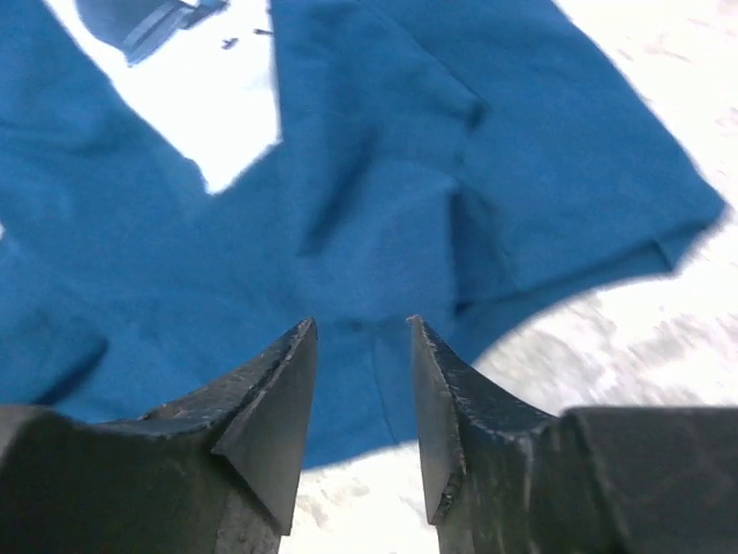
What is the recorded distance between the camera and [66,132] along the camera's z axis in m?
0.252

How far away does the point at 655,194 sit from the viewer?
0.209 m

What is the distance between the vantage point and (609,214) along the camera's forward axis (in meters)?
0.211

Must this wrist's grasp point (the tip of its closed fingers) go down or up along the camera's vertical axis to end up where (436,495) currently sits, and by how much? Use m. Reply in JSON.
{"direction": "down", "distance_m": 0.022}

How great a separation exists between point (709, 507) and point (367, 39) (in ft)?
0.773

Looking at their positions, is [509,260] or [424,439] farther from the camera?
[509,260]

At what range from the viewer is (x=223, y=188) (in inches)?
9.79

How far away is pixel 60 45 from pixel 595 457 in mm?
325

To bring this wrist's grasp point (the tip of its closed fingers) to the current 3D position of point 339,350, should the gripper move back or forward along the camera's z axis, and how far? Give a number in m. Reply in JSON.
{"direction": "forward", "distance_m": 0.097}

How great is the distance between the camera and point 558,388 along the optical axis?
234mm

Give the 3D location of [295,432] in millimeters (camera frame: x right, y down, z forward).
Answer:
(-21, 39, 113)

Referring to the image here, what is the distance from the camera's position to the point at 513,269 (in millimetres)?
223

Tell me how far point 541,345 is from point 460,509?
0.183 metres

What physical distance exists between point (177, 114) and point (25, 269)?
120 mm

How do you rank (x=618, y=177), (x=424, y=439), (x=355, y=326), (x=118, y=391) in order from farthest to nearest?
(x=118, y=391)
(x=355, y=326)
(x=618, y=177)
(x=424, y=439)

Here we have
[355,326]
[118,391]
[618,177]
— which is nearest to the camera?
[618,177]

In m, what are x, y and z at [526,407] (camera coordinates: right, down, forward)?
(0.026, 0.023, 0.080)

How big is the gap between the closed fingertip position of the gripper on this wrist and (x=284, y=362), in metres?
0.048

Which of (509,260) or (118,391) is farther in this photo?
(118,391)

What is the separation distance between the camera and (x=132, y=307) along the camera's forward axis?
0.839 feet

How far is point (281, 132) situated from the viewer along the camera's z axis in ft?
0.777

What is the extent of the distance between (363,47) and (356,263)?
0.108 meters

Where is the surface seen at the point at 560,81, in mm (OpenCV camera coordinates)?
(86, -91, 213)

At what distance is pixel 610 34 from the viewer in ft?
0.705

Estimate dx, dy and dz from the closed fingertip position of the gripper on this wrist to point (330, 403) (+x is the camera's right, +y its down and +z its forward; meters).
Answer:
(-0.021, 0.052, 0.100)

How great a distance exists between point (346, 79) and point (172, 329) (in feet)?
0.552

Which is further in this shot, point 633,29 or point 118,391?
point 118,391
